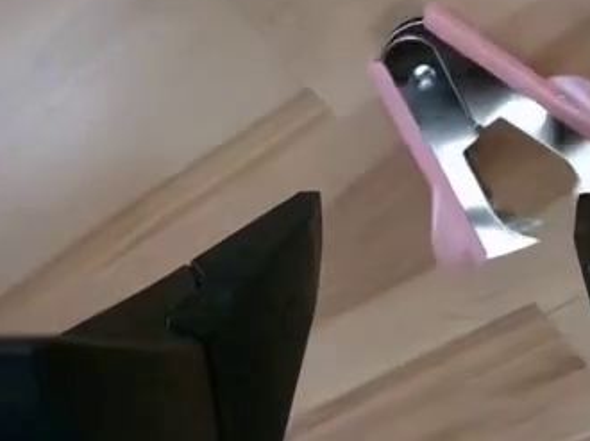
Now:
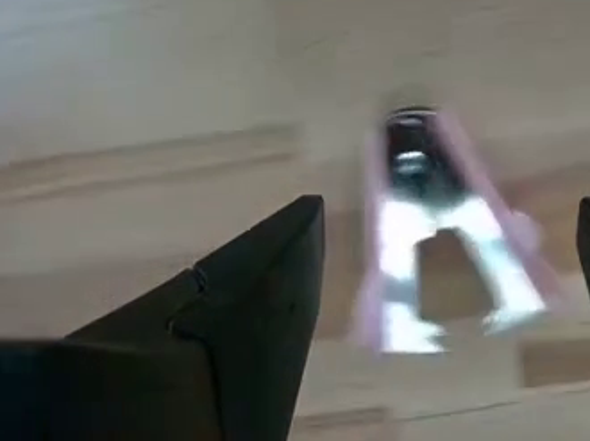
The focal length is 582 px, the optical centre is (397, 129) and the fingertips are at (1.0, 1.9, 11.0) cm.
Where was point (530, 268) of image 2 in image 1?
out of view
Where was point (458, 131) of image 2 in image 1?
[453, 28]
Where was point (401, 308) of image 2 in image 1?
[480, 215]
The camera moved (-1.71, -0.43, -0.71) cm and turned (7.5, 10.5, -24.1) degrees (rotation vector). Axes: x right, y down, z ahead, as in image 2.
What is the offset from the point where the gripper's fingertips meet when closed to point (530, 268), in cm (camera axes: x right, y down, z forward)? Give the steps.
Match in image 1: out of view, so can't triangulate
Depth ≈ 14.8 cm
Right of the camera = (x - centre x) * depth / focal length = (530 - 397) * 14.8 / 582 = 3.4 cm
Down from the camera = (y - centre y) * depth / focal length = (268 - 129) * 14.8 / 582 = 3.5 cm
Offset = (right, down, depth) - fingertips = (3.4, 3.5, 14.8) - (1.0, 1.9, 11.0) = (2.4, 1.6, 3.8) cm
Between the fingers? no
